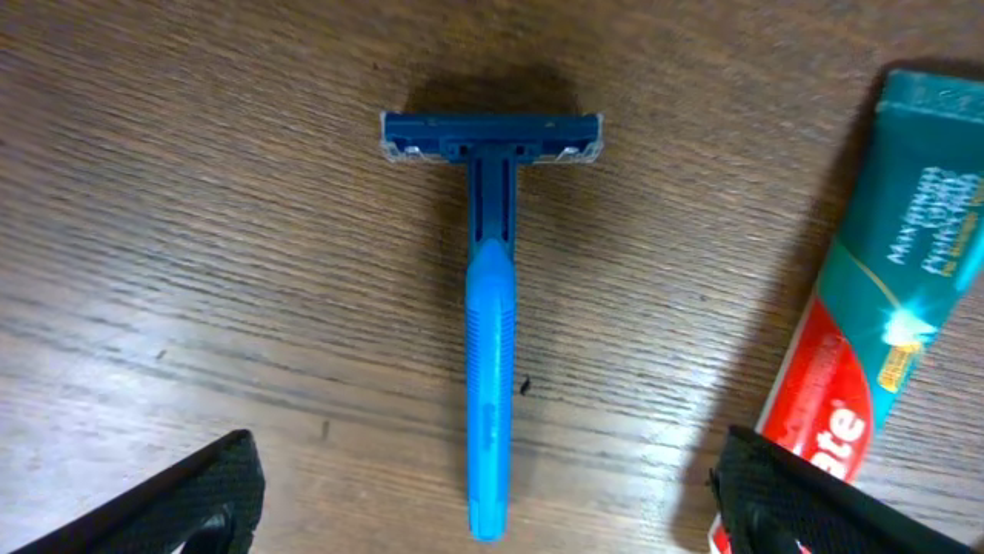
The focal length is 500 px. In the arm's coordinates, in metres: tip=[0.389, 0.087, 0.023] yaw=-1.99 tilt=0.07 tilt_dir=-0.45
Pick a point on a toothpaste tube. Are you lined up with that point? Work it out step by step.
Toothpaste tube: at (907, 248)
Where the gripper would land: (489, 400)
Offset right in the picture ≈ 0.086 m
Offset up in the picture ≈ 0.035 m
Picture right, in the arm's axes = (cos(yaw), sin(yaw)) = (cos(-1.99), sin(-1.99)) = (-0.407, -0.913)
Picture up, in the arm's axes = (-sin(yaw), cos(yaw)) = (0.913, -0.407)
Move = offset right × picture right + offset up × picture up = 0.086 × (-0.407, -0.913) + 0.035 × (0.913, -0.407) = (-0.003, -0.093) m
Target = tip + move = (0.389, 0.087) + (-0.003, -0.093) = (0.386, -0.006) m
Length of the move = √((-0.003)² + (-0.093)²) = 0.093 m
Lined up (within 0.02 m)? 0.093 ≥ 0.02, so no
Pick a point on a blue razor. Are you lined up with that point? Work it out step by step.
Blue razor: at (497, 143)
Where the gripper would land: (489, 400)
Offset right in the picture ≈ 0.001 m
Offset up in the picture ≈ 0.055 m
Picture right, in the arm's axes = (cos(yaw), sin(yaw)) = (cos(-1.99), sin(-1.99)) = (-0.407, -0.913)
Picture up, in the arm's axes = (-sin(yaw), cos(yaw)) = (0.913, -0.407)
Move = offset right × picture right + offset up × picture up = 0.001 × (-0.407, -0.913) + 0.055 × (0.913, -0.407) = (0.050, -0.023) m
Target = tip + move = (0.389, 0.087) + (0.050, -0.023) = (0.439, 0.064) m
Length of the move = √(0.050² + (-0.023)²) = 0.055 m
Lined up (within 0.02 m)? 0.055 ≥ 0.02, so no
